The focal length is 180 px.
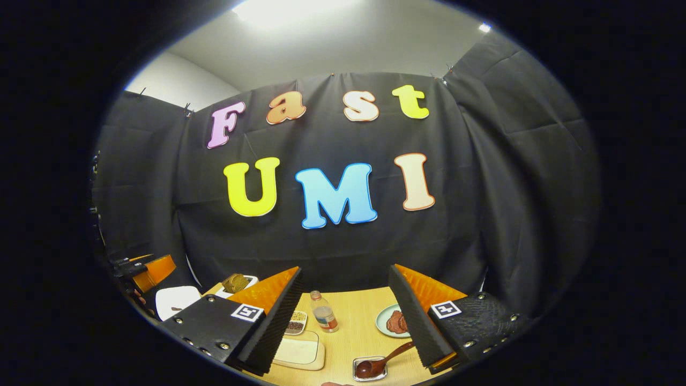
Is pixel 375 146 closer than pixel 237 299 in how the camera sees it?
No

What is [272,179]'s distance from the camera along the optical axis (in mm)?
766

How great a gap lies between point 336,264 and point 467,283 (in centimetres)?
74.5

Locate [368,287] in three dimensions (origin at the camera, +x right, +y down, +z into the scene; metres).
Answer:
(0.120, 0.518, 0.743)

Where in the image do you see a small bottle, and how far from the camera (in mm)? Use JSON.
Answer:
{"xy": [323, 311], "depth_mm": 380}

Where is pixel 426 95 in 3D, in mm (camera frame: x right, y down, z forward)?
(541, -745, 848)

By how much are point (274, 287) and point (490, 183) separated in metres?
0.96

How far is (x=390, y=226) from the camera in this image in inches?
29.94

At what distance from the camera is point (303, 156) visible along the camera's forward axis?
30.97 inches

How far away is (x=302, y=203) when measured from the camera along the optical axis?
0.77 m

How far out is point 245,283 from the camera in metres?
0.49

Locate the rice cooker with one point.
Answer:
(177, 300)

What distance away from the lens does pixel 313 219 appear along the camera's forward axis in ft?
2.52

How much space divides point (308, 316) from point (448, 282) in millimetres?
712

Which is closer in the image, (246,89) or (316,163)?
(316,163)

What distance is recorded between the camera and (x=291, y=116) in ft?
2.64

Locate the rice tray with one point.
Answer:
(297, 351)

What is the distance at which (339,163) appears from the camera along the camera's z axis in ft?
2.58

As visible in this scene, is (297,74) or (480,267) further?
(297,74)

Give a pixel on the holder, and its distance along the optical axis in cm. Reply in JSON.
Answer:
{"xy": [224, 293], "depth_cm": 39.9}

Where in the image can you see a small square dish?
[375,366]

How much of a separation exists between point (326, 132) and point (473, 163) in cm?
81.1
